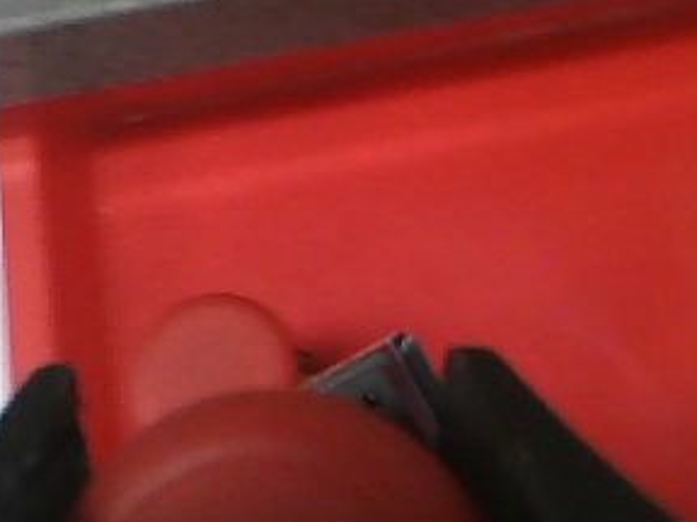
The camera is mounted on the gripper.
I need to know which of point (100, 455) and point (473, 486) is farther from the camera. Point (100, 455) is the farther one.
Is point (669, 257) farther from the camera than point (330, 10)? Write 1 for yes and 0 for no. 1
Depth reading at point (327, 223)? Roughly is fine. Its depth is about 342 millimetres.
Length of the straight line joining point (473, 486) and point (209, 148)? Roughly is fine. About 256 millimetres.
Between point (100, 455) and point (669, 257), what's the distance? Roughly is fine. They're about 165 millimetres apart.
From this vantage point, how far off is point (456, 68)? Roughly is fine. Around 349 millimetres.
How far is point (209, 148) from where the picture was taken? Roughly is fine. 348 millimetres.
